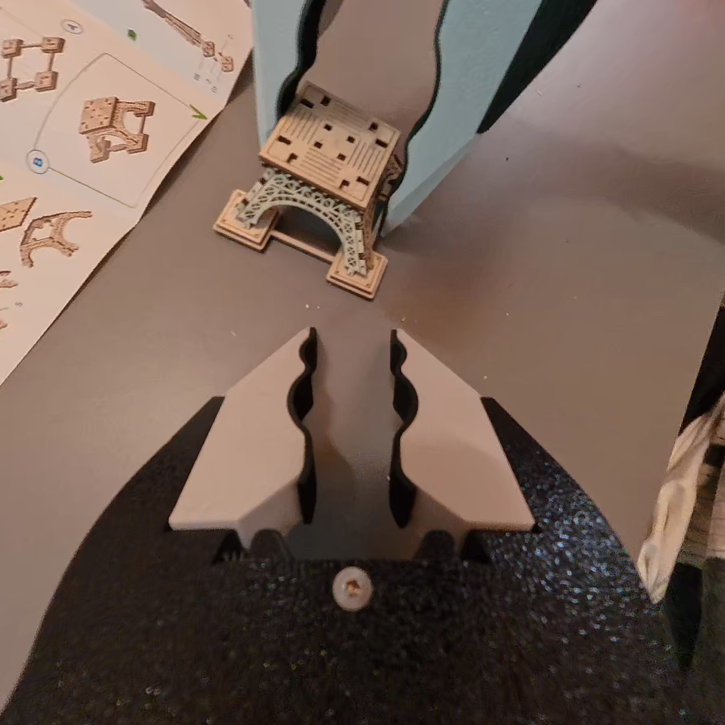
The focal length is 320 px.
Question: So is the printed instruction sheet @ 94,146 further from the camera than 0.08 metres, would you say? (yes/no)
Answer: yes

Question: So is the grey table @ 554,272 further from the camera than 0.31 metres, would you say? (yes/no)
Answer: no

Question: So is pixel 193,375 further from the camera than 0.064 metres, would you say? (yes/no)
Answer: yes

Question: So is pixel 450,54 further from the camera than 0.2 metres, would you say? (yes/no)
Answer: no

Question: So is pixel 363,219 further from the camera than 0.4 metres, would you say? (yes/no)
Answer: no

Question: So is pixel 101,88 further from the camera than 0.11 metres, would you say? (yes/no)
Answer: yes

